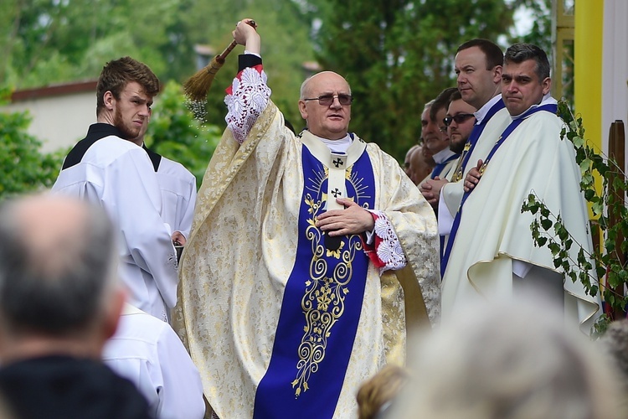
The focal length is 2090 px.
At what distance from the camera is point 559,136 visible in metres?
10.3

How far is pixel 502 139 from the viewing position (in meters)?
10.9

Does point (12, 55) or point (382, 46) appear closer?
point (382, 46)

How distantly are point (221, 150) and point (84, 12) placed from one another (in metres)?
59.9

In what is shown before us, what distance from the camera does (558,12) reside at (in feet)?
58.5

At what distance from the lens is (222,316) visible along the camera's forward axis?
1053 centimetres

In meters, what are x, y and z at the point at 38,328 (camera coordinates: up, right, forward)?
(-0.20, -0.46, 3.52)

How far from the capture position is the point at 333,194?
413 inches

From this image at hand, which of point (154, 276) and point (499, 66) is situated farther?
point (499, 66)

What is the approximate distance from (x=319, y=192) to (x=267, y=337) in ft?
2.69

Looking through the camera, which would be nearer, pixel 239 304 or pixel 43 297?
pixel 43 297

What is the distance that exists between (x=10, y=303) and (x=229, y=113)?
6.88 metres

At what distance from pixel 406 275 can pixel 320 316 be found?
0.64 meters

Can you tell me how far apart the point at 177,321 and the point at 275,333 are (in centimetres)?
81

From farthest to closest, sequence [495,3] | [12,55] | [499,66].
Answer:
[12,55] > [495,3] > [499,66]

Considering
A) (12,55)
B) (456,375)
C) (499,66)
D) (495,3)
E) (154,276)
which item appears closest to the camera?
(456,375)

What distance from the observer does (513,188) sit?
10.5m

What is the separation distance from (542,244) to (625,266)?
0.38 m

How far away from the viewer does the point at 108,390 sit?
3509 mm

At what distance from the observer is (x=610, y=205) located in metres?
9.12

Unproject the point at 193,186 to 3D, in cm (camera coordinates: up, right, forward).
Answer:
(14, -71, 1241)

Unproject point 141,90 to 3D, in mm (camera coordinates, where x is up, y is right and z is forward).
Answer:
(588, -853, 10371)

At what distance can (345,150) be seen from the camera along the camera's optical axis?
35.4 feet
